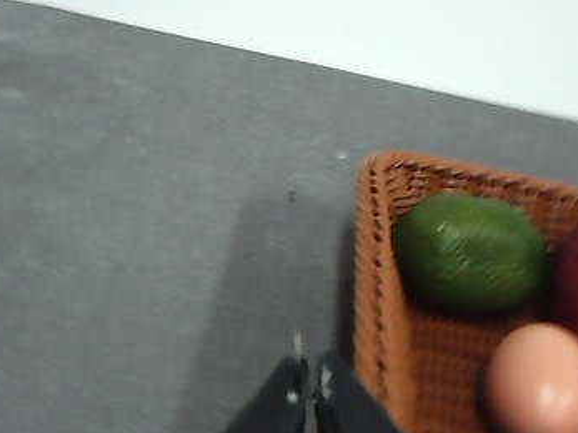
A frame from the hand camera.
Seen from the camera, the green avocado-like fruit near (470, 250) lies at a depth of 13.9 inches.
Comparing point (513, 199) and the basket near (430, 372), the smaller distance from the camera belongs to the basket near (430, 372).
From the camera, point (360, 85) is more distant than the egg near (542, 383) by 16.6 inches.
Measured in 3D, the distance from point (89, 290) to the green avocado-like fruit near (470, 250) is 7.1 inches.
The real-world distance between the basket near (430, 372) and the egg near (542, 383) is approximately 2.4 inches.
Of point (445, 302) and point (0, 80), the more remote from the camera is point (0, 80).
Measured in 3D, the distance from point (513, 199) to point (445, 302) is 3.5 inches.
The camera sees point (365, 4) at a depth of 28.1 inches.
